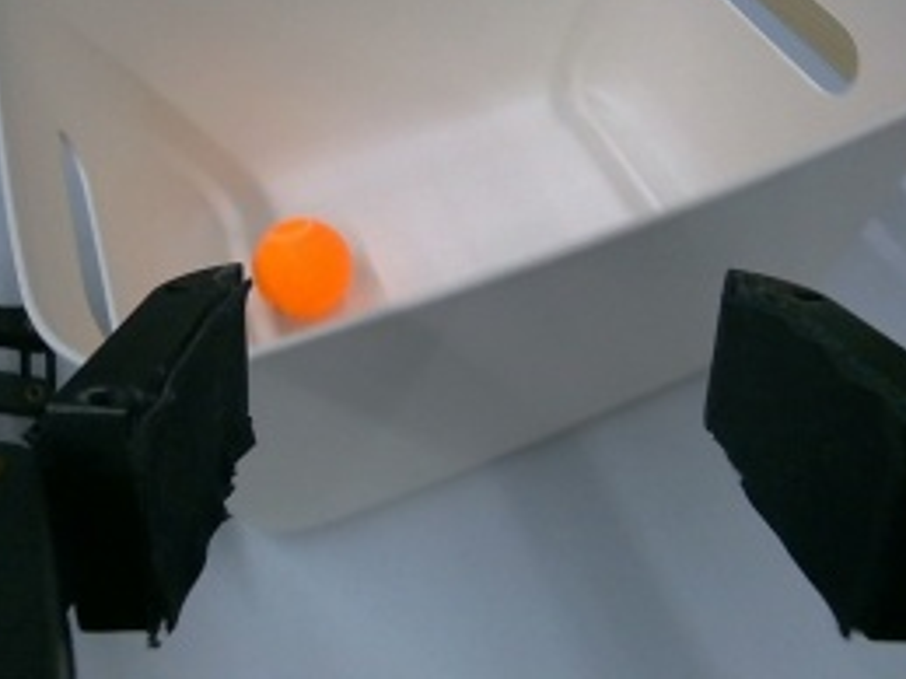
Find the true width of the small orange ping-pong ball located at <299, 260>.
roughly 4.1 cm
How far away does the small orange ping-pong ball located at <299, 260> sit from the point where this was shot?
roughly 30.0 cm
